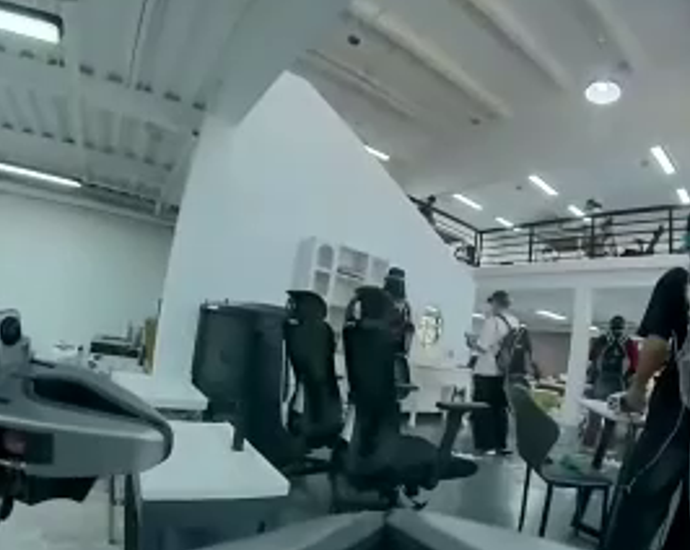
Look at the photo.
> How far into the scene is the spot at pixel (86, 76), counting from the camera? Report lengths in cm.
260.0 centimetres.
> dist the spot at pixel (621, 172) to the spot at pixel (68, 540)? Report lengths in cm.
776.7 centimetres.
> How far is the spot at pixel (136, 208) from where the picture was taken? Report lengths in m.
4.850 metres.
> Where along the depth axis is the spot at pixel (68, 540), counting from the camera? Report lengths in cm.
147.8 centimetres.
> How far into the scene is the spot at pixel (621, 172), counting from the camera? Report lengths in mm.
5520 millimetres.
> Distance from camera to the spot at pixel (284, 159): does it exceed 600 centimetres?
Nope.
